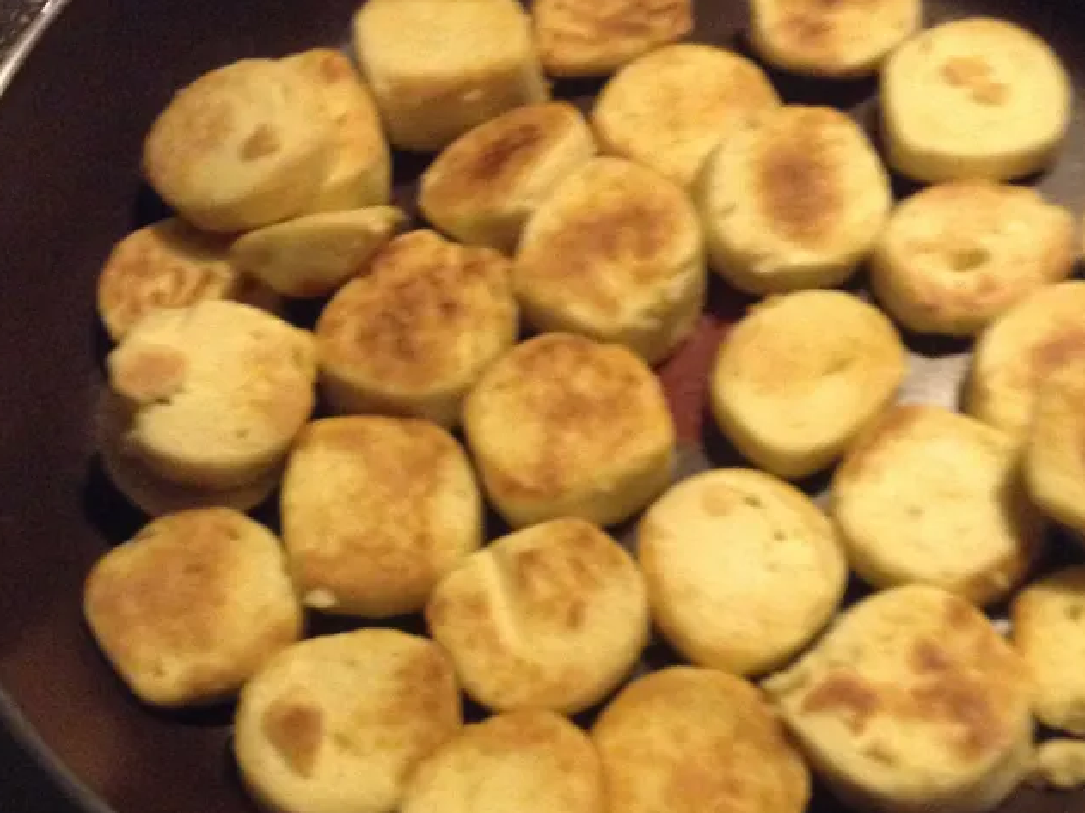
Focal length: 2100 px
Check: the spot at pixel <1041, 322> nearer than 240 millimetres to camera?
No.
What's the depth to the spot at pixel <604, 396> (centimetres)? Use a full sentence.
Measured from the camera, the spot at pixel <604, 396> is 43.7 centimetres away.
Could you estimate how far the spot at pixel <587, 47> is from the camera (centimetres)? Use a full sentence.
The depth of the spot at pixel <587, 47> is 49.5 centimetres.
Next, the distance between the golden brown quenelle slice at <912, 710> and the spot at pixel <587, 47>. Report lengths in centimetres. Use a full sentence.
The distance of the golden brown quenelle slice at <912, 710> from the spot at pixel <587, 47> is about 19.1 centimetres.
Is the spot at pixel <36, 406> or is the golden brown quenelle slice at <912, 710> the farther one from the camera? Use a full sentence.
Seen from the camera, of the spot at pixel <36, 406> and the golden brown quenelle slice at <912, 710> the further one is the spot at pixel <36, 406>.
